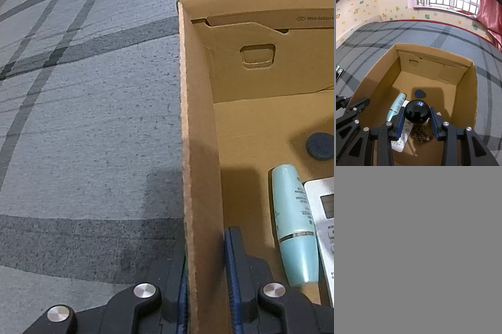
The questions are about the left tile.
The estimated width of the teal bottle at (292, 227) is 27mm.
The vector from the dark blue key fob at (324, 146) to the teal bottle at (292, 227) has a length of 89mm.
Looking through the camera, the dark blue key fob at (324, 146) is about 227mm away.
